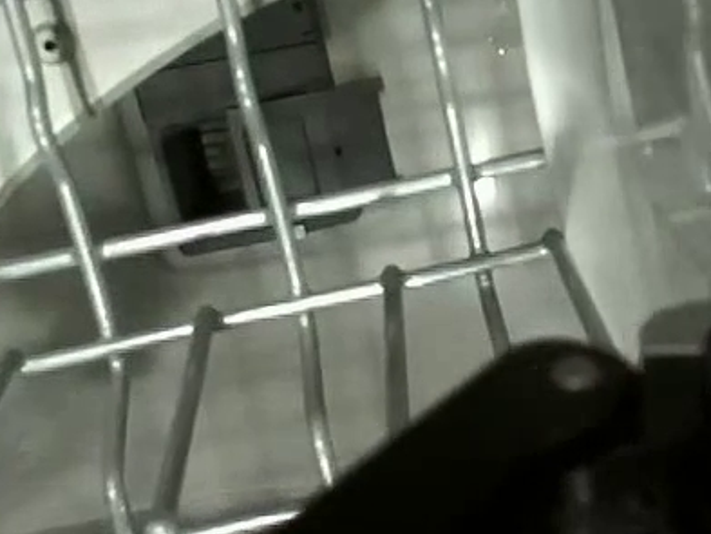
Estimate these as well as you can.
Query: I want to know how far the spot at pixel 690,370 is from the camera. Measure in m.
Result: approx. 0.128 m
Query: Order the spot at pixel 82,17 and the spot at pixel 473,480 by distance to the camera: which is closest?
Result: the spot at pixel 473,480
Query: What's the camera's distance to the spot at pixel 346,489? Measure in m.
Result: approx. 0.108 m
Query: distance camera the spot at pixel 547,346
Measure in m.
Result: approx. 0.123 m
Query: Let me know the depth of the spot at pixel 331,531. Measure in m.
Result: approx. 0.103 m
